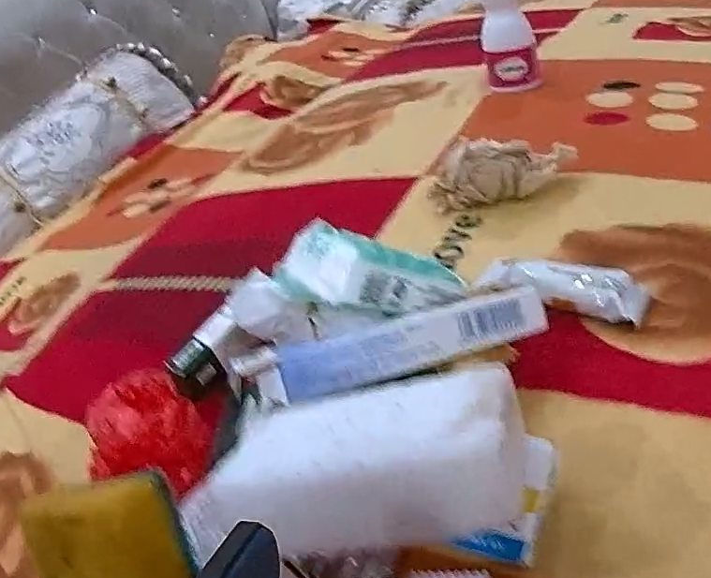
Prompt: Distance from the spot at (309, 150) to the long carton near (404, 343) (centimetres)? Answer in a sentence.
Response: The distance of the long carton near (404, 343) from the spot at (309, 150) is about 35.8 centimetres.

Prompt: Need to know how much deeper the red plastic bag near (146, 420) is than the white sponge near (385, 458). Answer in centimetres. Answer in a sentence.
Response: How much farther the red plastic bag near (146, 420) is than the white sponge near (385, 458) from the camera: 8.7 centimetres.

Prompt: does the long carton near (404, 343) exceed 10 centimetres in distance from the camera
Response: yes

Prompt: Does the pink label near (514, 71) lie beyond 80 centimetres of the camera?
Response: no

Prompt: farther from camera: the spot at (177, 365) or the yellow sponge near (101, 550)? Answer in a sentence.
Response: Between the yellow sponge near (101, 550) and the spot at (177, 365), the one that lies farther from the camera is the spot at (177, 365).

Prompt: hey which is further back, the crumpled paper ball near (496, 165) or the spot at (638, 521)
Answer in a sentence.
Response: As for the crumpled paper ball near (496, 165) and the spot at (638, 521), the farther away is the crumpled paper ball near (496, 165).

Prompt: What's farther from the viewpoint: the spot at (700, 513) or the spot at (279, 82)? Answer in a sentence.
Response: From the camera's viewpoint, the farther of the spot at (700, 513) and the spot at (279, 82) is the spot at (279, 82).

